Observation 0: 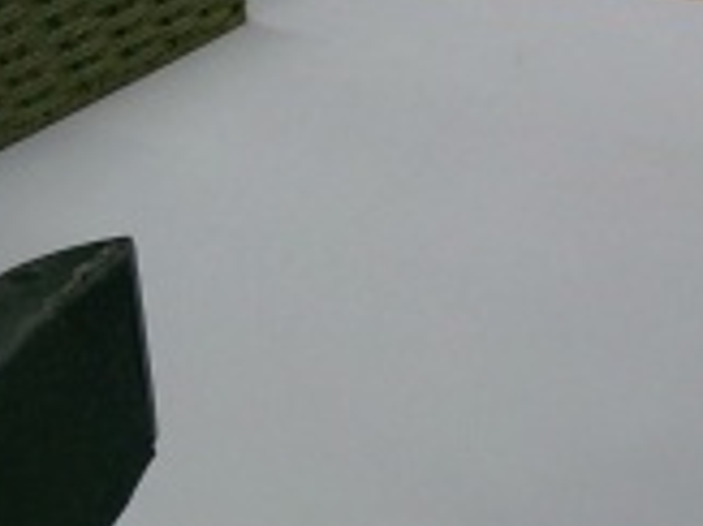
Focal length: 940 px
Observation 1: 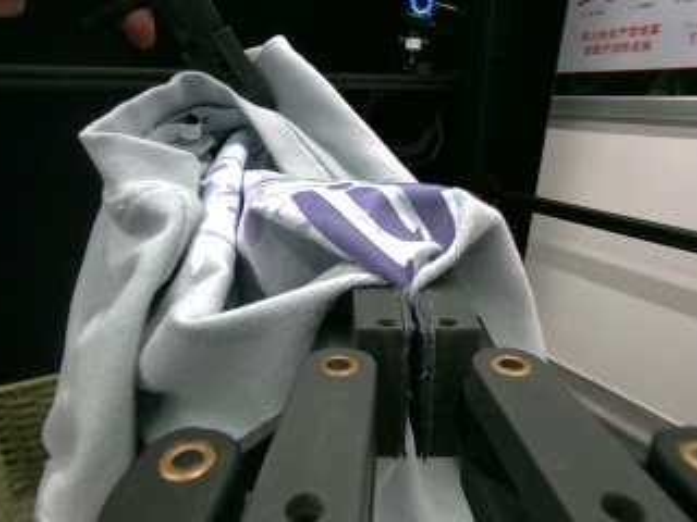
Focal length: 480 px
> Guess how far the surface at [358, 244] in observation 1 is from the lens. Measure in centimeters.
9.9
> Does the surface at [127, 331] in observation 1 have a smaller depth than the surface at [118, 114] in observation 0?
Yes.
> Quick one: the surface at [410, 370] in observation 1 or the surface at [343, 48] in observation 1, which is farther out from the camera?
surface at [343, 48] in observation 1
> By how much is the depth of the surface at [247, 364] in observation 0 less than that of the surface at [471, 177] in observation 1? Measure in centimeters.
109.8
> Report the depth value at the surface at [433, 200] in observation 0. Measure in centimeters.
35.0
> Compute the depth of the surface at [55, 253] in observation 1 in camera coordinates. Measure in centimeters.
98.5
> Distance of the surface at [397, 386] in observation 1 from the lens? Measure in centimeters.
8.0
